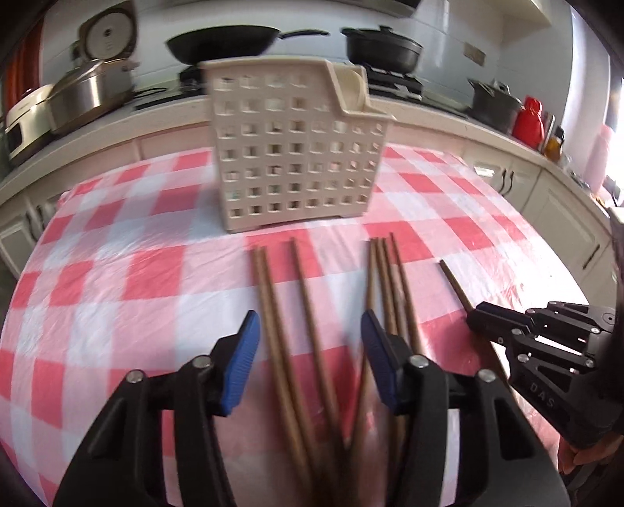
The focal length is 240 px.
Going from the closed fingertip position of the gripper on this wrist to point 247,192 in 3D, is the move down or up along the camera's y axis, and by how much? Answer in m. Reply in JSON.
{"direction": "up", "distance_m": 0.087}

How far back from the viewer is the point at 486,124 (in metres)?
0.598

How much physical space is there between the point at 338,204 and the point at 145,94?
857mm

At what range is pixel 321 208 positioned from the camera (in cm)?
22.2

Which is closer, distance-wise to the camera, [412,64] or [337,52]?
[412,64]

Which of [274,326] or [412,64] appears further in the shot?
[412,64]

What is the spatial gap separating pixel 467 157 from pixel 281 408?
2.308 ft

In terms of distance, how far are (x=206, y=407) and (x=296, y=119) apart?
0.575 ft

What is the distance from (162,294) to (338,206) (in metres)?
0.175

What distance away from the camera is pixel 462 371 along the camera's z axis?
13.3 centimetres

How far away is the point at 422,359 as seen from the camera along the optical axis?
0.250ft

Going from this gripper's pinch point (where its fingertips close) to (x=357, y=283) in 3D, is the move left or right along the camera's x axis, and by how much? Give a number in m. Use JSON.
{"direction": "right", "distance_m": 0.036}

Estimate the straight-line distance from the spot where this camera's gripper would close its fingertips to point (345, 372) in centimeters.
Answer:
4.2

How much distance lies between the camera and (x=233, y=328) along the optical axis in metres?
0.149

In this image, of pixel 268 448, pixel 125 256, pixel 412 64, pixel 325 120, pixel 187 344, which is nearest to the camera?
pixel 268 448

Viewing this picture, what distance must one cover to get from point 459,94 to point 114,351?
5.102 feet

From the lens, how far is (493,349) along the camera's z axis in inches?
5.64

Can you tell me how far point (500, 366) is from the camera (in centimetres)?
13.2

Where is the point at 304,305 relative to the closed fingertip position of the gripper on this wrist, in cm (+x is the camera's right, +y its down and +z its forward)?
(-0.4, -0.1, 3.5)

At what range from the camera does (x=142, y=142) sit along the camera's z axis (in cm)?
31.3

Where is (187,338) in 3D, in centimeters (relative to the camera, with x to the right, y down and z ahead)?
(-8.2, 5.4, 14.0)

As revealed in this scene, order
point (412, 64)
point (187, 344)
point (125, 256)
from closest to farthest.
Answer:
point (187, 344), point (125, 256), point (412, 64)

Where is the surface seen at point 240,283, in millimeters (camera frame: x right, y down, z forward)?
(-53, 20, 176)

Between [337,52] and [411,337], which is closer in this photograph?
[411,337]

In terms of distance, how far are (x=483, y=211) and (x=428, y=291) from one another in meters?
0.219

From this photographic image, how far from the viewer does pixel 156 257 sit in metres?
0.186

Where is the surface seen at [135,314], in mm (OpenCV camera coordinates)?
(-134, 44, 144)
